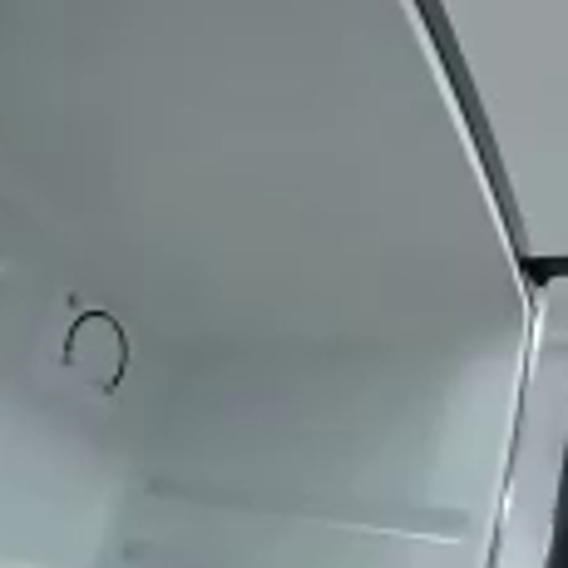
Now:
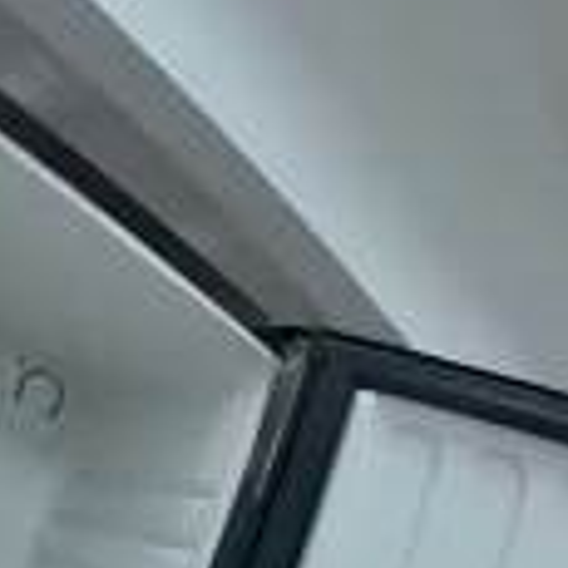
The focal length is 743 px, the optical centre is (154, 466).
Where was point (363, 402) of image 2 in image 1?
out of view
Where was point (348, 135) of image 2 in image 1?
hidden
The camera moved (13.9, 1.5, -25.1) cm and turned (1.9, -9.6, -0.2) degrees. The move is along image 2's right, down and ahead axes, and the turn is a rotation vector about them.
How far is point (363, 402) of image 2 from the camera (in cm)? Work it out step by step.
Match in image 1: out of view, so can't triangulate
Depth by eye ≈ 49.3 cm
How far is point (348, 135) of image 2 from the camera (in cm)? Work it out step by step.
Match in image 1: hidden, so can't triangulate
Depth by eye ≈ 212.7 cm
